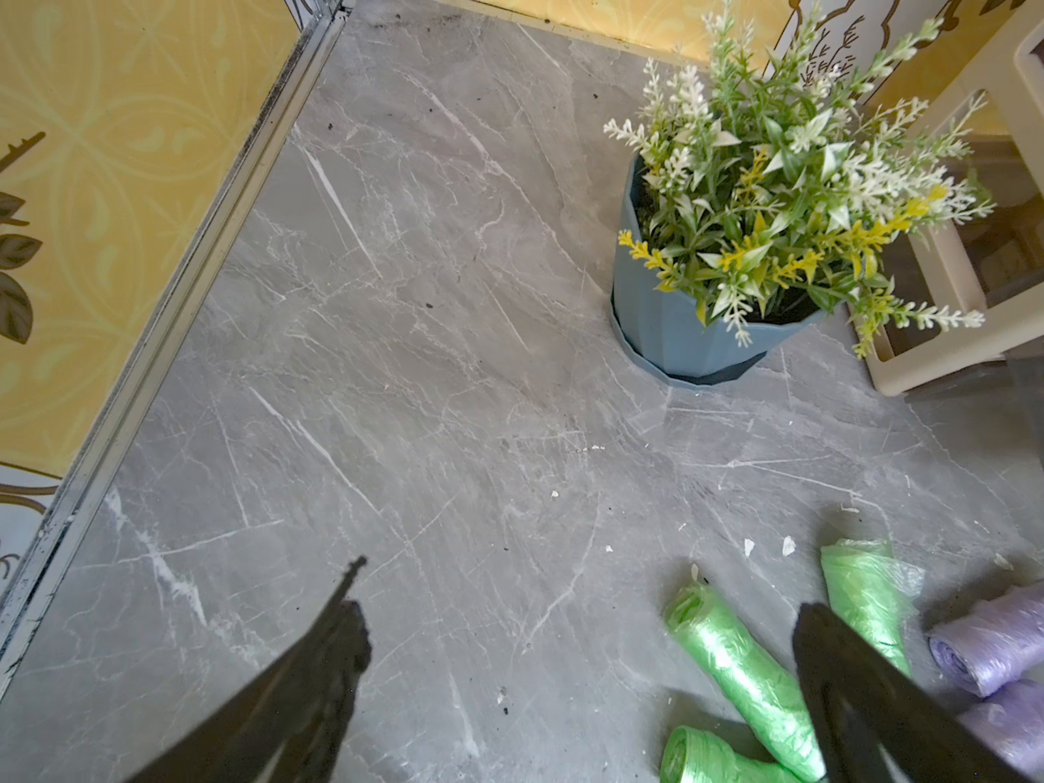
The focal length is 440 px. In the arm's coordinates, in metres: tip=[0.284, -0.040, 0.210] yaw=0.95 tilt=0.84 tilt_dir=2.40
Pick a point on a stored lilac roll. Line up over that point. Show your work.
Stored lilac roll: pixel (1022, 626)
Spot straight below the gripper: (536, 581)
Offset right in the picture ≈ 0.306 m
Offset up in the picture ≈ -0.027 m
Picture right, in the arm's axes = (cos(yaw), sin(yaw)) = (cos(0.95), sin(0.95)) = (0.582, 0.813)
Picture up, in the arm's axes = (-sin(yaw), cos(yaw)) = (-0.813, 0.582)
Move = offset right * picture right + offset up * picture up = 0.306 * (0.582, 0.813) + (-0.027) * (-0.813, 0.582) = (0.200, 0.233) m
Target = tip + move = (0.284, -0.040) + (0.200, 0.233) = (0.484, 0.193) m
Distance to move = sqrt(0.200^2 + 0.233^2) = 0.307 m
Lined up before moving (within 0.02 m)? 0.307 >= 0.02, so no
